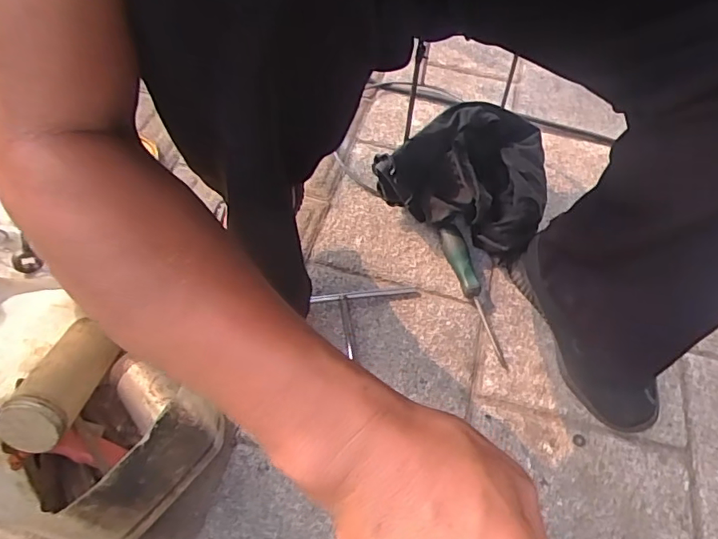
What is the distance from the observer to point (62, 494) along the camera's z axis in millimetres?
502

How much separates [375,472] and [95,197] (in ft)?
0.610

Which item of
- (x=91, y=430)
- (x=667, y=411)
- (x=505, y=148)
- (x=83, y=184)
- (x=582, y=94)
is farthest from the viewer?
(x=582, y=94)

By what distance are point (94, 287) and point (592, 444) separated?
555 millimetres

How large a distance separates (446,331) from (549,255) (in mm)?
166

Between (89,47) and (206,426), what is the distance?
0.369m

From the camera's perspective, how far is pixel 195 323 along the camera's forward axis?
10.13 inches

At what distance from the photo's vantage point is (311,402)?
252mm

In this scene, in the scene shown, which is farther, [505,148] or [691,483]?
[505,148]

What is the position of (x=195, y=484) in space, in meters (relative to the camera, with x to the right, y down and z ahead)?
(-0.168, 0.222, 0.551)

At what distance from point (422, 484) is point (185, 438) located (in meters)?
0.306

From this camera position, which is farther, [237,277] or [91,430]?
[91,430]

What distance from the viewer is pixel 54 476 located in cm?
51.0

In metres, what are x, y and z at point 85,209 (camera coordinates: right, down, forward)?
(-0.129, -0.029, 0.250)

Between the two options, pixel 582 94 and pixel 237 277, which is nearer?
pixel 237 277

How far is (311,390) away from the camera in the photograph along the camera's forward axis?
0.831 ft

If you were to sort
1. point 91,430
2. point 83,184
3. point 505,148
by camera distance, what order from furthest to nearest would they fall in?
1. point 505,148
2. point 91,430
3. point 83,184

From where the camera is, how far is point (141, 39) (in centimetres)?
25.0

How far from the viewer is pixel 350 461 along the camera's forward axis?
0.249 m

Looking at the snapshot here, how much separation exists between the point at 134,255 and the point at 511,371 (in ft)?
1.661

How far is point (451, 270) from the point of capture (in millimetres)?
718

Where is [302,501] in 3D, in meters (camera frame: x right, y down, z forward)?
(-0.058, 0.241, 0.550)

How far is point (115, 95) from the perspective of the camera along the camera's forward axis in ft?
0.828
